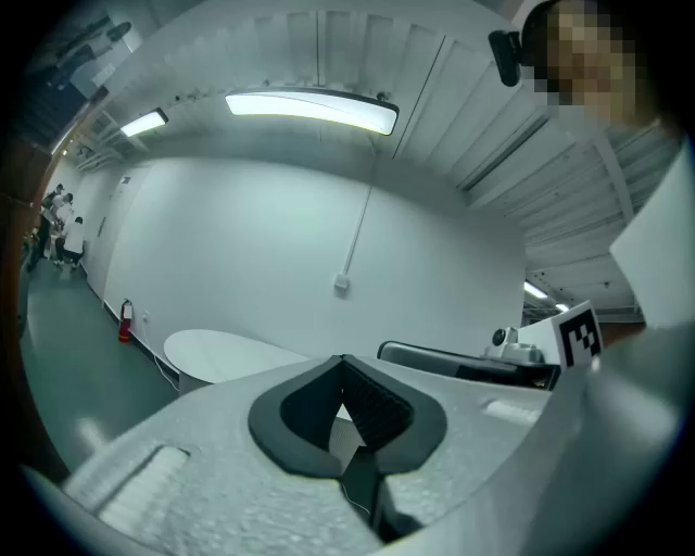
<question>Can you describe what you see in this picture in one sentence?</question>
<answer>A fisheye view past black gripper fingers shows a room with white walls, a green floor, bright ceiling lights and a few people in the background at the left.</answer>
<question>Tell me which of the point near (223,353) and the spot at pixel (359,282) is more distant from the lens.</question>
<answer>the spot at pixel (359,282)</answer>
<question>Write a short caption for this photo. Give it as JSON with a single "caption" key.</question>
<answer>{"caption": "Wide-angle view past a gripper's black fingers into a white-walled room"}</answer>
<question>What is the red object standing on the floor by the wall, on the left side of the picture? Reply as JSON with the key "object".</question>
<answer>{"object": "fire extinguisher"}</answer>
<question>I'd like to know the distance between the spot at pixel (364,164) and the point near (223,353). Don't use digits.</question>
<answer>sixty-eight inches</answer>
